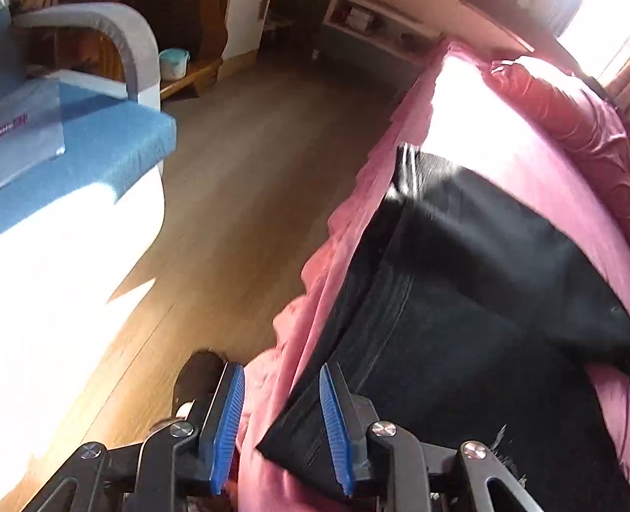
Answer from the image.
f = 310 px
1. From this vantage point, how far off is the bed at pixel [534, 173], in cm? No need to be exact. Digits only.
47
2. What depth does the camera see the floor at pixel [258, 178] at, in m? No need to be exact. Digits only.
0.85
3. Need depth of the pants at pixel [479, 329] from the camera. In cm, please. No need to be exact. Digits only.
22
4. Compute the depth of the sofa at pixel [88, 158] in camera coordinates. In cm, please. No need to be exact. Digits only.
34
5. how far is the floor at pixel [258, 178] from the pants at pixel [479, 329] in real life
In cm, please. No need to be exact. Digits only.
74
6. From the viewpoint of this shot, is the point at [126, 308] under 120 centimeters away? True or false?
true
